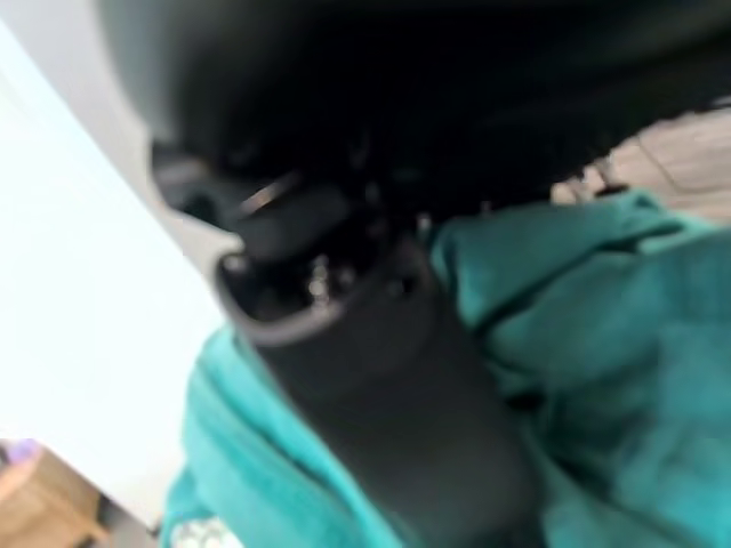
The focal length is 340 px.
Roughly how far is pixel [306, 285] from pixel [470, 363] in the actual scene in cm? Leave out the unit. 3.8
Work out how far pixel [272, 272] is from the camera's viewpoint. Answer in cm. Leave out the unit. 7.1
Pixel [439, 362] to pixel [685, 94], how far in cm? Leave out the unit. 6.2
